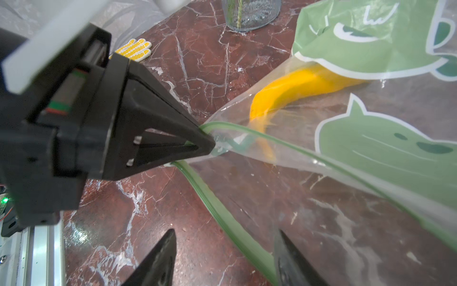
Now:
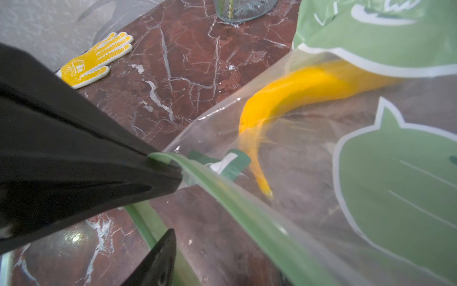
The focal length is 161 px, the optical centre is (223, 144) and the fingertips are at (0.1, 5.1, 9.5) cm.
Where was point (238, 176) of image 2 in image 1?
[250, 146]
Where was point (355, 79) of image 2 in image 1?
[335, 79]
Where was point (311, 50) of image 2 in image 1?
[303, 59]
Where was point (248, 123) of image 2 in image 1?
[257, 113]
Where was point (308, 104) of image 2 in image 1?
[301, 98]
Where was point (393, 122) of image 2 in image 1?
[358, 111]
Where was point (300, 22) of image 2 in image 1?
[298, 32]
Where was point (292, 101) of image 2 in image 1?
[290, 95]
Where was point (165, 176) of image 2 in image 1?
[207, 140]
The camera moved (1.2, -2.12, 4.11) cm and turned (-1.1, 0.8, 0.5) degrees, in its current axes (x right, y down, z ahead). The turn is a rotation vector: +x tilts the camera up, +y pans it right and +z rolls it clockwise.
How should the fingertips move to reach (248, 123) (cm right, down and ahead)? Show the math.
In image 1: (257, 113)
Lens distortion: small, but non-square pixels can throw off triangulation
Estimated depth ≈ 16.9 cm
Right of the camera ≈ 2.7 cm
Down from the camera ≈ -2.0 cm
From the fingertips = (right, down, depth) - fingertips = (2.7, -2.0, 16.9) - (0.1, 5.1, 9.5) = (2.6, -7.1, 7.4) cm
Between the fingers? no
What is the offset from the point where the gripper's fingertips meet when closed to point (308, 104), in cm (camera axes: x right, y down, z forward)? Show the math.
In image 1: (301, 98)
Lens distortion: small, but non-square pixels can throw off triangulation
Estimated depth ≈ 16.5 cm
Right of the camera ≈ 8.7 cm
Down from the camera ≈ -3.8 cm
From the fingertips = (right, down, depth) - fingertips = (8.7, -3.8, 16.5) - (0.1, 5.1, 9.5) = (8.6, -8.9, 7.0) cm
Between the fingers? no
